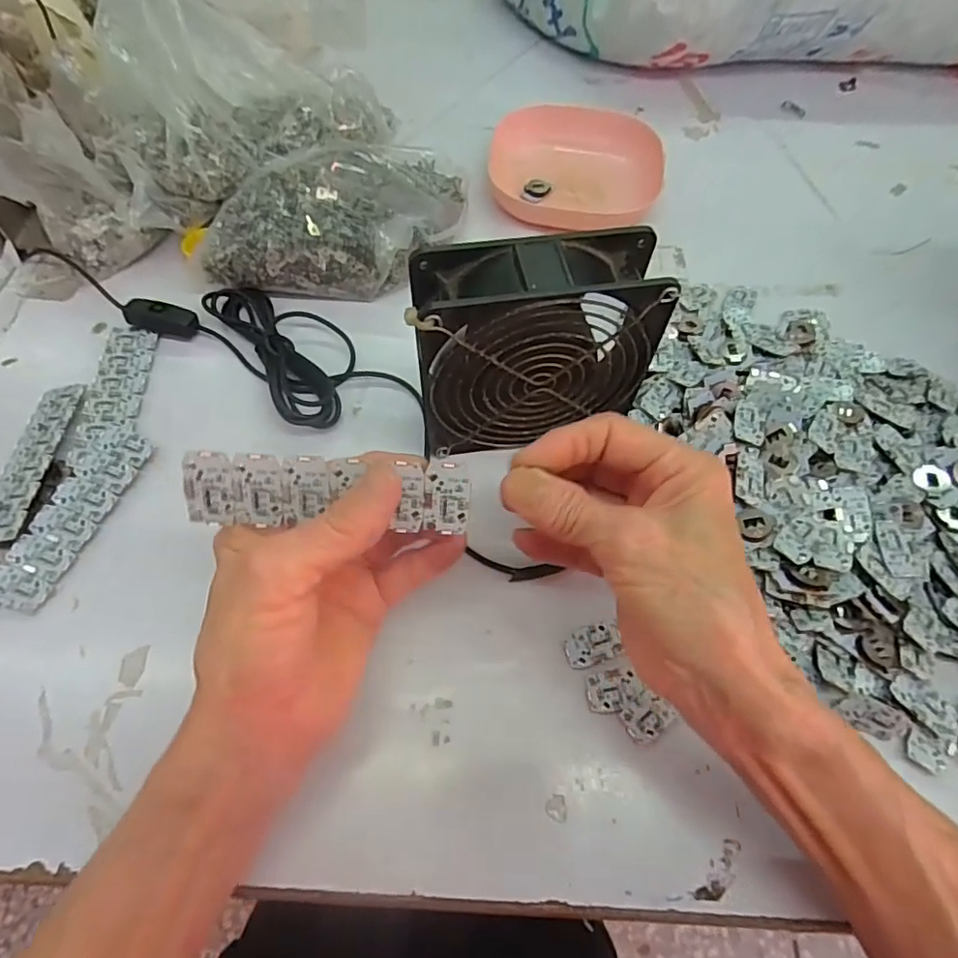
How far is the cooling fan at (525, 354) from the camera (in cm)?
29.5
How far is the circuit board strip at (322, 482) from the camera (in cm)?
21.4
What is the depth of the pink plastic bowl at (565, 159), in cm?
44.0
